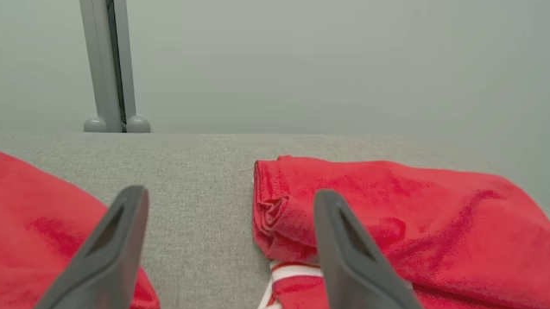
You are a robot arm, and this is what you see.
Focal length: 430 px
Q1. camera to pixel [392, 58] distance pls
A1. It's about 0.697 m away.

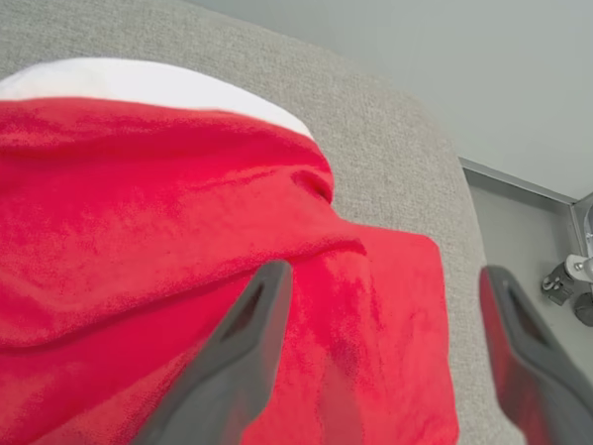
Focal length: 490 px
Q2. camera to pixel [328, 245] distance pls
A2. It's about 0.167 m away.

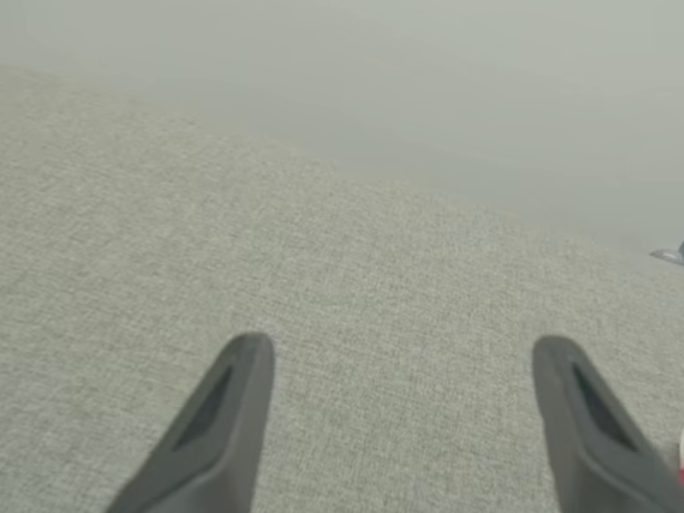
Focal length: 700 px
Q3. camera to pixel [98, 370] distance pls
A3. It's about 0.241 m away.

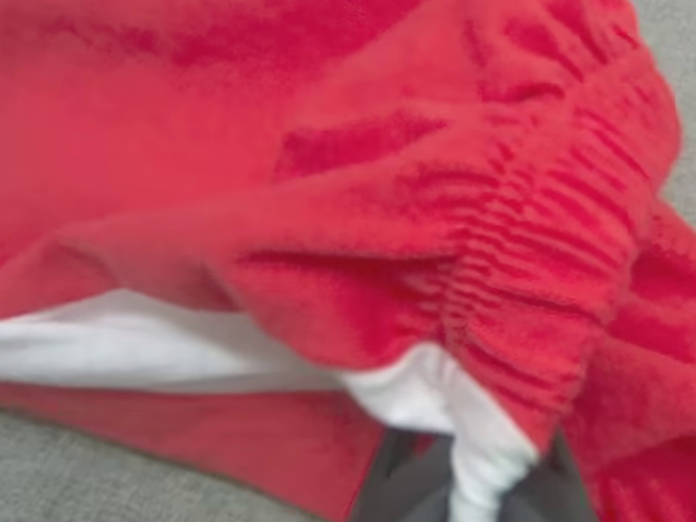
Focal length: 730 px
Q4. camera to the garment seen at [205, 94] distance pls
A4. It's about 0.145 m away.

